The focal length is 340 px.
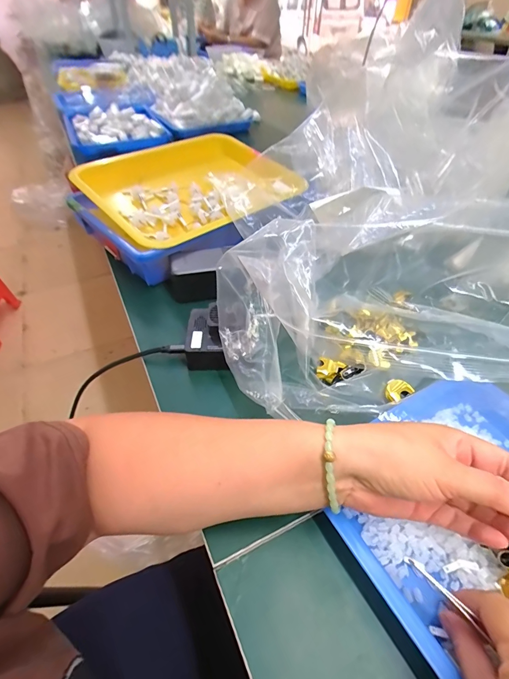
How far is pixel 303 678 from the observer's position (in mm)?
221

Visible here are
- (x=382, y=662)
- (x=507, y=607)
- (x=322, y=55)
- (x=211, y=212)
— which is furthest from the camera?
(x=322, y=55)

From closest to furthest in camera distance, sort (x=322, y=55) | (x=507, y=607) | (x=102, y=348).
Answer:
(x=507, y=607), (x=322, y=55), (x=102, y=348)

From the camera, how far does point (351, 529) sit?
0.278 meters

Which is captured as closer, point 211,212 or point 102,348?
point 211,212

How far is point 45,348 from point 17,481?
1360 millimetres

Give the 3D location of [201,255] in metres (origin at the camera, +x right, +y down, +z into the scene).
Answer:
(-0.071, -0.112, 0.458)

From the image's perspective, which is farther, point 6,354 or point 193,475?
point 6,354

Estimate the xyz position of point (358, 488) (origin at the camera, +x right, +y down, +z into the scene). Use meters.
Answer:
(0.070, 0.101, 0.231)

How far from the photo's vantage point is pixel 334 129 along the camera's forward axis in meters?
0.503

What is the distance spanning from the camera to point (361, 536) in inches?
10.76

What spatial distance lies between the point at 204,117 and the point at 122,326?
31.94 inches

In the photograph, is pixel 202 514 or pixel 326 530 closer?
pixel 202 514

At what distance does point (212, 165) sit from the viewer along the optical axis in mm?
670

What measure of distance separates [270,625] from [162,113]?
1.222 metres

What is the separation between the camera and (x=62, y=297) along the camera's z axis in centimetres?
151.9

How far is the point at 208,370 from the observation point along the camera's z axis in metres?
0.392

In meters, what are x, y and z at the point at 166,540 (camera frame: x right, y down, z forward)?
(-0.145, 0.332, 0.566)

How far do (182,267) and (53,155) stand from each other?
2287 mm

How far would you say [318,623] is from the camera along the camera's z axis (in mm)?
240

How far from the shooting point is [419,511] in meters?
0.251

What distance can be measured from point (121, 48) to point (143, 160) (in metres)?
1.410

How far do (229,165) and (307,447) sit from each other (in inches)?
24.03
